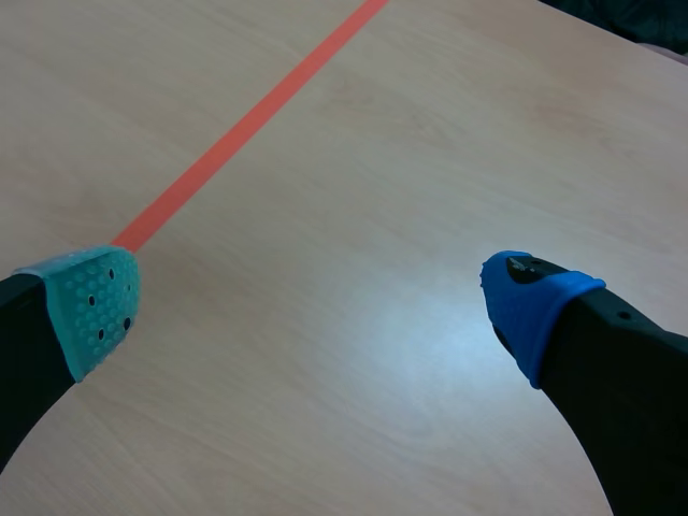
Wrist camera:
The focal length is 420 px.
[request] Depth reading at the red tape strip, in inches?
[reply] I'd say 13.0 inches.
